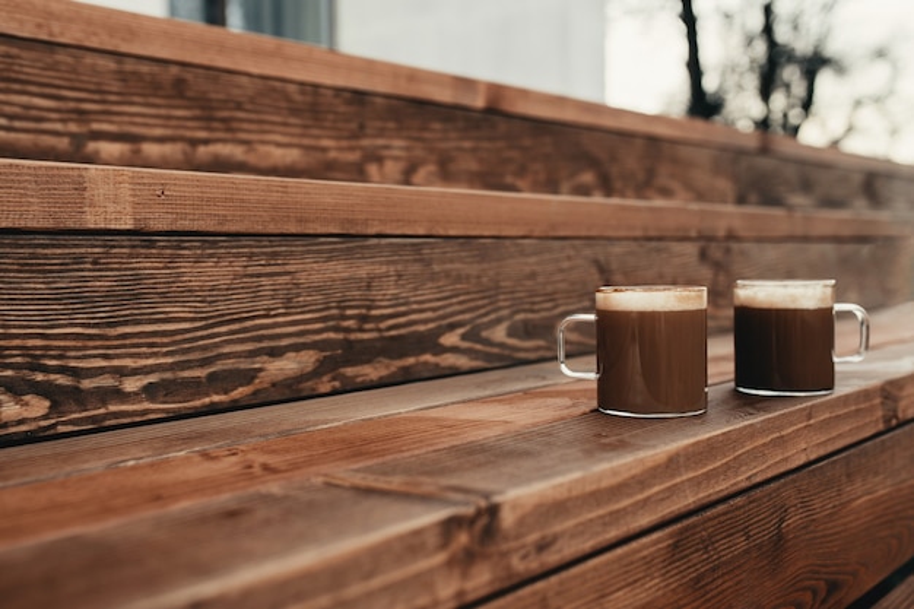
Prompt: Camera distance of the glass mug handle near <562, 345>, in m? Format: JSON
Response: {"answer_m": 1.084}

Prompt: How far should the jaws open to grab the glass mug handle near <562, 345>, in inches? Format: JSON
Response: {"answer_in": 1.3}

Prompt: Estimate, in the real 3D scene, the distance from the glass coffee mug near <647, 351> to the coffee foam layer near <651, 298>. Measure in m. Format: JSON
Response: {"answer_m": 0.036}

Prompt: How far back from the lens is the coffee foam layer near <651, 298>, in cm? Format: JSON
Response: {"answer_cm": 101.0}

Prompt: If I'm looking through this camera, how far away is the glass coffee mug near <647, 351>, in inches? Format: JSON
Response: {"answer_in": 39.7}

